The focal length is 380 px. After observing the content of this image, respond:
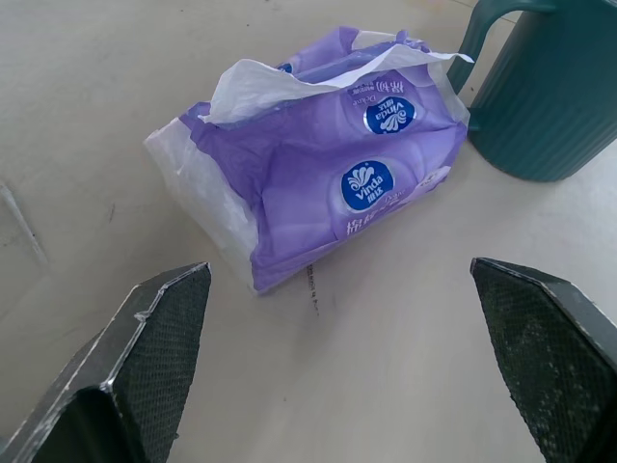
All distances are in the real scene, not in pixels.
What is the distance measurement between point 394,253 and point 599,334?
10.6cm

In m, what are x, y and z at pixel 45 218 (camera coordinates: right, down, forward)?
(-0.113, -0.006, 0.165)

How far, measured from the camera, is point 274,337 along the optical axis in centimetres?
14.5

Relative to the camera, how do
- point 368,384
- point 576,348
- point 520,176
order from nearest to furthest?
point 576,348 → point 368,384 → point 520,176

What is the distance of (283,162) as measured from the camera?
0.147m

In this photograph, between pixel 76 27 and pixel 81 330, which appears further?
pixel 76 27

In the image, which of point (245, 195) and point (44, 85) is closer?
point (245, 195)

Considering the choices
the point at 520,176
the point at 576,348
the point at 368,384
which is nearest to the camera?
the point at 576,348

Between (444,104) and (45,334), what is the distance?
19.4cm

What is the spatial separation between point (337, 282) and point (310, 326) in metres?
0.022

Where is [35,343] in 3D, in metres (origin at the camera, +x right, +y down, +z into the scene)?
(-0.098, 0.041, 0.138)

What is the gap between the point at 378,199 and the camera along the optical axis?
0.153 metres

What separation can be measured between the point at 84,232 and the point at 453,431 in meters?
0.165

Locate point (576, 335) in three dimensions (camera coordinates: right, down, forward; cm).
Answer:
(4.6, 1.8, 6.3)

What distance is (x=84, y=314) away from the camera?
0.475 feet

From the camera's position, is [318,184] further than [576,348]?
Yes

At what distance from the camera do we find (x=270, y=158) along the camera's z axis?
14.6cm

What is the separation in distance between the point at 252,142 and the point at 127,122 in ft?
0.299

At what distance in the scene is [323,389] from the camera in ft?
0.449

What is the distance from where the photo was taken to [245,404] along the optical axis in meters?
0.131

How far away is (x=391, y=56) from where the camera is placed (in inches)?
6.04

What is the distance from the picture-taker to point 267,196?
0.146m

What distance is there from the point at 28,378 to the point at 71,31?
202mm
